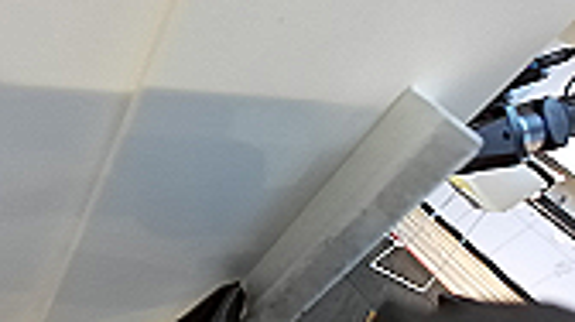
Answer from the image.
[INFO] the point at [494, 186] depth value: 2.0 metres.
[INFO] the point at [539, 227] depth value: 3.7 metres.
[INFO] the point at [412, 275] depth value: 2.3 metres.
[INFO] the point at [395, 255] depth value: 2.4 metres.
[INFO] the point at [542, 251] depth value: 3.6 metres.
[INFO] the point at [415, 268] depth value: 2.5 metres.
[INFO] sensor-to-point at [545, 258] distance: 3.6 metres.
